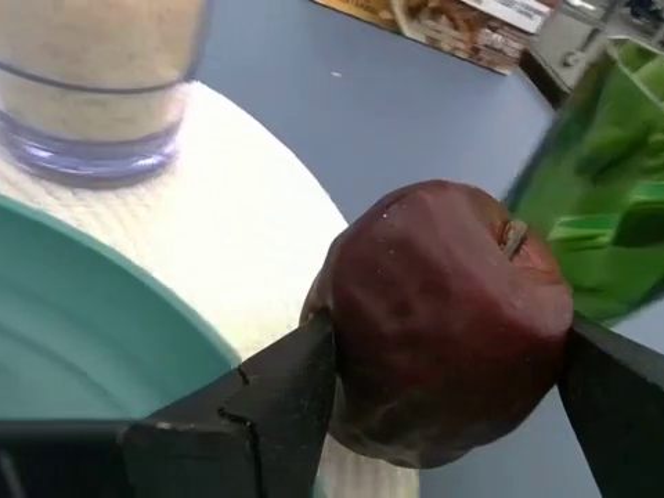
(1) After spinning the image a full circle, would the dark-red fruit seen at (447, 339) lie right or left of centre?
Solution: Right
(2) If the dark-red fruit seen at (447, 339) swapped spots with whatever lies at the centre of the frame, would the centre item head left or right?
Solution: Right
